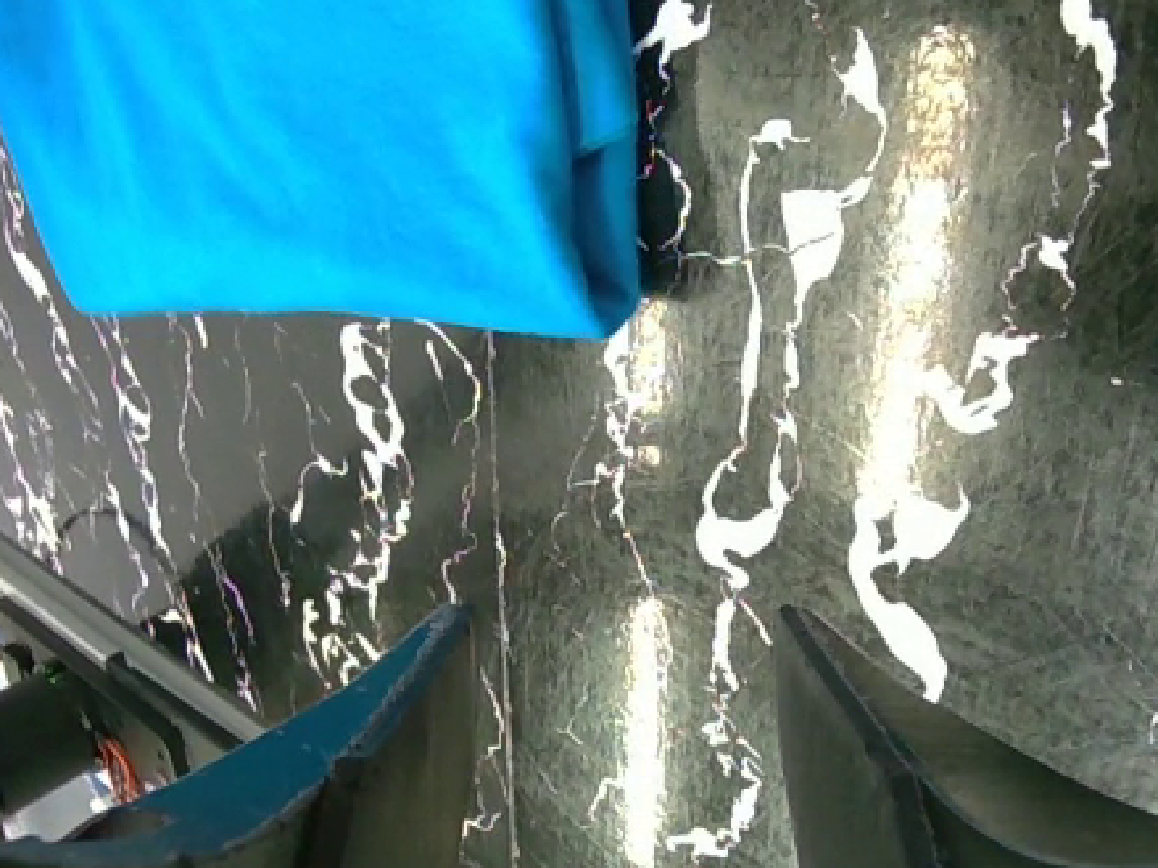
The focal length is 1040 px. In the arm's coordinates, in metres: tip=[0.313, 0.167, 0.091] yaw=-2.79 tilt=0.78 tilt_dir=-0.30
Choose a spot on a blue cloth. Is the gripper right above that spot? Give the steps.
Blue cloth: at (294, 77)
Where the gripper would land: (879, 451)
Error right in the picture ≈ -0.140 m
Error up in the picture ≈ 0.068 m
Picture right, in the arm's axes = (cos(yaw), sin(yaw)) = (cos(-2.79), sin(-2.79)) = (-0.939, -0.344)
Picture up, in the arm's axes = (-sin(yaw), cos(yaw)) = (0.344, -0.939)
Move = error right · picture right + error up · picture up = -0.140 · (-0.939, -0.344) + 0.068 · (0.344, -0.939) = (0.155, -0.016) m
New position = tip + move = (0.313, 0.167) + (0.155, -0.016) = (0.468, 0.151) m
Distance to move = √(0.155² + (-0.016)²) = 0.156 m
Lined up (within 0.02 m)? 0.156 ≥ 0.02, so no
